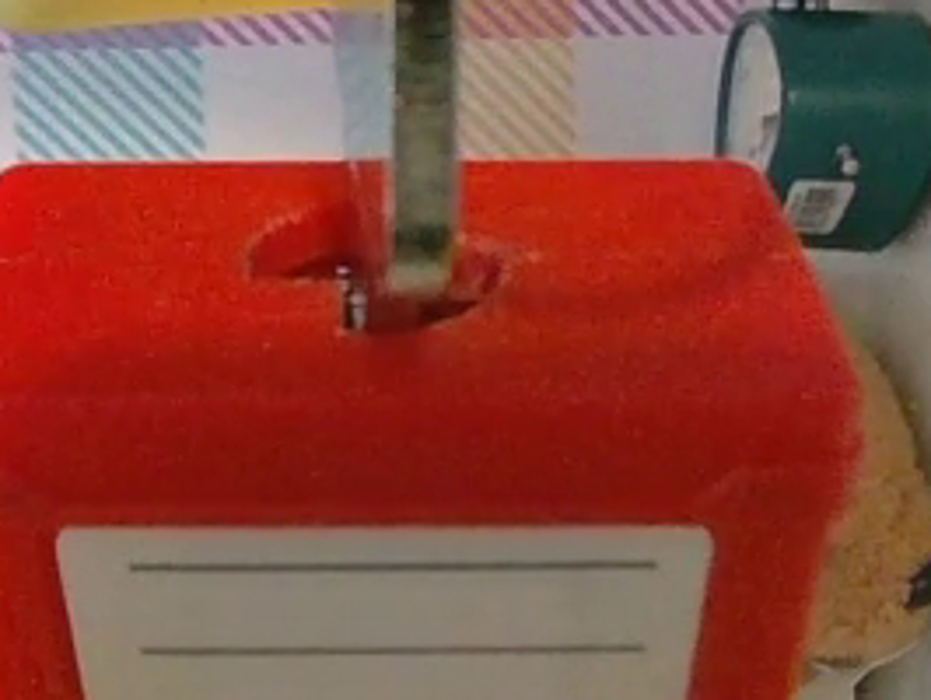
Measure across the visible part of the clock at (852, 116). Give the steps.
Physical size ≈ 8.5 cm
Edge pixels: (751, 11), (930, 198)
Apparent size = sqrt((930 - 751)^2 + (198 - 11)^2) = 259 px
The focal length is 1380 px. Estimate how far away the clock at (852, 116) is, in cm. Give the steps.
Depth = focal length * physical size / apparent size = 1380 * 8.5 / 259 = 45.3 cm
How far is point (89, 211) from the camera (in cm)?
6.3
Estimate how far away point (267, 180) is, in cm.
6.5
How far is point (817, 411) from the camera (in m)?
0.05
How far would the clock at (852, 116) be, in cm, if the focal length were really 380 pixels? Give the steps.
Depth = focal length * physical size / apparent size = 380 * 8.5 / 259 = 12.5 cm
